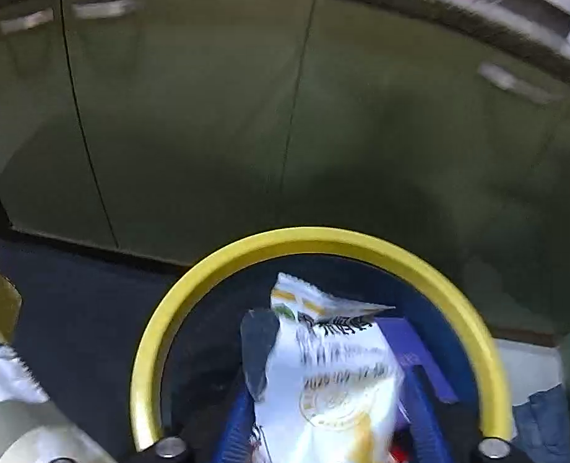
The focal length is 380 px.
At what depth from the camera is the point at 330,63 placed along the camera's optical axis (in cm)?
50.0

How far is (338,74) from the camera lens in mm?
510

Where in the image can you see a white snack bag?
(328, 403)

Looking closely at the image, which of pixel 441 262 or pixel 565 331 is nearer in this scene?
pixel 441 262

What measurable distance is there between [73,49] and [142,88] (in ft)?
0.50

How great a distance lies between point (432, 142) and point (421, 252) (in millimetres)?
281

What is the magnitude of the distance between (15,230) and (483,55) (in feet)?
4.20

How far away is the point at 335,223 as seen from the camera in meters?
0.74

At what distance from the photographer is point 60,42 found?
0.51 meters

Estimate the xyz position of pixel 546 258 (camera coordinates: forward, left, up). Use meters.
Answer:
(0.688, -0.564, -0.043)

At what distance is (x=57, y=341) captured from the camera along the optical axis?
863 millimetres

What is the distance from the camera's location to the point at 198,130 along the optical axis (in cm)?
62.7

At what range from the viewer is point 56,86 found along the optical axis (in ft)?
1.91

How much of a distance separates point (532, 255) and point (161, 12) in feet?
2.72

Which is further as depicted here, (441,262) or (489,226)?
(441,262)

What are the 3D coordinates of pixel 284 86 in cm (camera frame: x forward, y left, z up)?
(54.2, 0.5, 21.6)

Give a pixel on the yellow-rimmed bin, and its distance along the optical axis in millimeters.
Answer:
(310,242), 270 millimeters

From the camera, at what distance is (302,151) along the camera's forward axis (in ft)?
2.06

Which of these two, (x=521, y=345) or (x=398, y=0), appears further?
(x=521, y=345)
